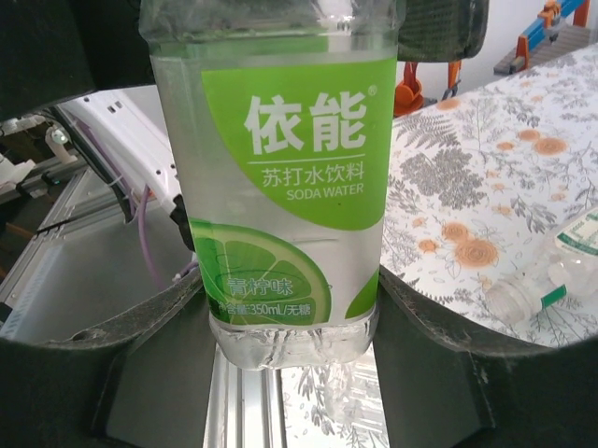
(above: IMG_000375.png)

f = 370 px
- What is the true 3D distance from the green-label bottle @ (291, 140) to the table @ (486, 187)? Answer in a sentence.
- The table @ (486, 187) lies at a distance from the green-label bottle @ (291, 140) of about 491 millimeters.
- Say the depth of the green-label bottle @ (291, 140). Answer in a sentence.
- The distance between the lens and the green-label bottle @ (291, 140) is 82 millimeters.
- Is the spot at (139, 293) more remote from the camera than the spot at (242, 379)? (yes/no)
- yes
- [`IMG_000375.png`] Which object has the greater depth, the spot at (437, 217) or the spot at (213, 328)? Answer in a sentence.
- Of the spot at (437, 217) and the spot at (213, 328), the one with the larger depth is the spot at (437, 217).
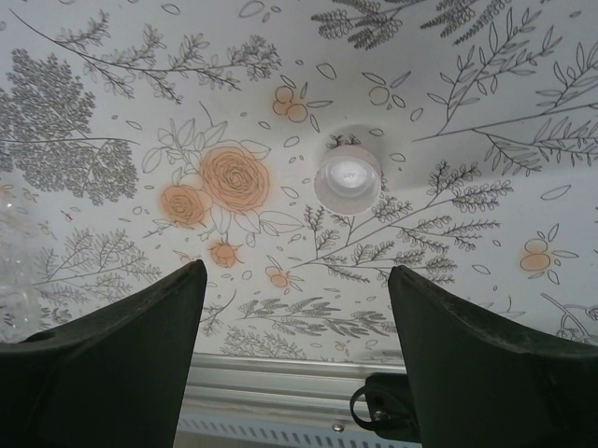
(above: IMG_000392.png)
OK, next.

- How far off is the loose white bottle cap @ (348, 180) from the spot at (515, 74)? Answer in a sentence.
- The segment joining the spot at (515, 74) and the loose white bottle cap @ (348, 180) has a length of 78 millimeters.
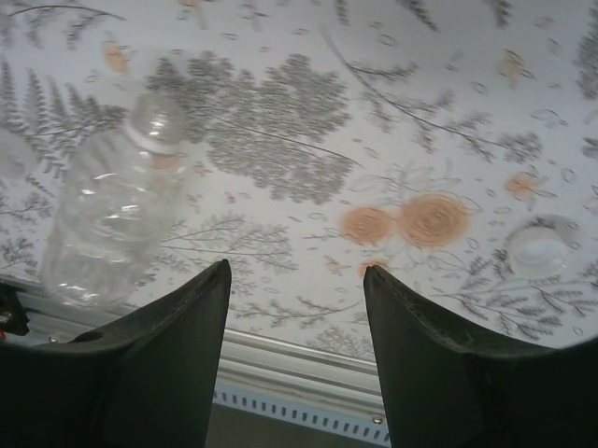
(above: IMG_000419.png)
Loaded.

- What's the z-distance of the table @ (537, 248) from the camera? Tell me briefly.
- The depth of the table @ (537, 248) is 215 millimeters.
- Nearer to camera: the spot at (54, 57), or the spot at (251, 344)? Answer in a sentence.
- Comparing the spot at (54, 57) with the spot at (251, 344), the nearer to the camera is the spot at (54, 57).
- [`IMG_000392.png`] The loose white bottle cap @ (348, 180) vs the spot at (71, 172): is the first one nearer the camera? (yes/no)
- yes
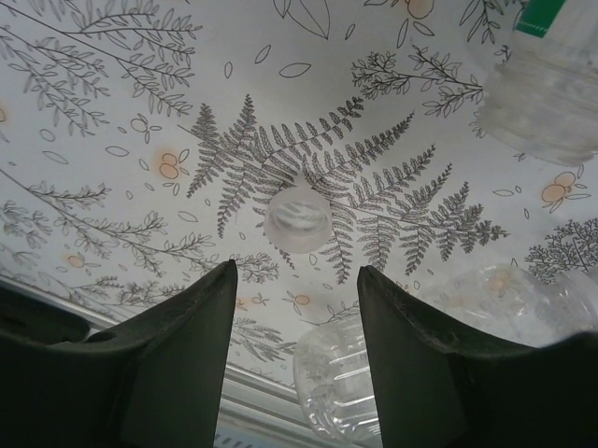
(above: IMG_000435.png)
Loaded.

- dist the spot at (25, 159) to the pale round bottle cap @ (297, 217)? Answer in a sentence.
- The direct distance between the spot at (25, 159) and the pale round bottle cap @ (297, 217) works out to 135 millimeters.
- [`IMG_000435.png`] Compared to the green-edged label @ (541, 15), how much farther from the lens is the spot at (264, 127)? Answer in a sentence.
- The additional distance from the camera to the spot at (264, 127), beyond the green-edged label @ (541, 15), is 63 millimeters.
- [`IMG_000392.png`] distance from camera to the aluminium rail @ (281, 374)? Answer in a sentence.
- The range from the camera to the aluminium rail @ (281, 374) is 290 millimeters.
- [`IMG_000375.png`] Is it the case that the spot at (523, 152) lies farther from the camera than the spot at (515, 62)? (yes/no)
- no
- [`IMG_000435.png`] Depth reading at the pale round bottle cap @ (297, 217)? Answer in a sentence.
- The distance from the camera to the pale round bottle cap @ (297, 217) is 185 millimeters.
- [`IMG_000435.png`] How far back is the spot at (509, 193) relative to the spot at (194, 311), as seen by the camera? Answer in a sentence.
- How much farther the spot at (509, 193) is than the spot at (194, 311) from the camera: 77 millimeters.
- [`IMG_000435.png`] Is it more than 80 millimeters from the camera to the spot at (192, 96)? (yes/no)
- yes
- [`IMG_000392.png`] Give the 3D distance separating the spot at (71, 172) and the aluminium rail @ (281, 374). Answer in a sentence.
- Taking depth into account, the spot at (71, 172) and the aluminium rail @ (281, 374) are 207 millimeters apart.
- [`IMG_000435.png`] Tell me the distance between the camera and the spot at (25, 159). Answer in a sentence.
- The distance from the camera to the spot at (25, 159) is 176 millimeters.
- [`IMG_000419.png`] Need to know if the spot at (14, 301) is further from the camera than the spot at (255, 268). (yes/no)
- yes
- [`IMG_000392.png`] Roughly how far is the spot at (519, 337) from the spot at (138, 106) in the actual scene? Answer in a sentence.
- The estimated distance from the spot at (138, 106) to the spot at (519, 337) is 187 millimeters.
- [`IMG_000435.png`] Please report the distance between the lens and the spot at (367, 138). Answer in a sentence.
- Relative to the camera, the spot at (367, 138) sits at a depth of 158 millimeters.
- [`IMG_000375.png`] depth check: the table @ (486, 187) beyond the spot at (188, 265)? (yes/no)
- no
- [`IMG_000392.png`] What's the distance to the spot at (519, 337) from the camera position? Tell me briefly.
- The camera depth at the spot at (519, 337) is 73 millimeters.
